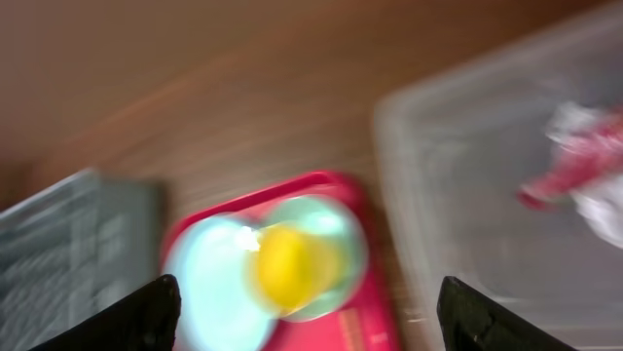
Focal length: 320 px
| approach-axis distance from the fingertips to the yellow cup | 141 millimetres |
| L/R offset from the jaws to the yellow cup | 9 millimetres left |
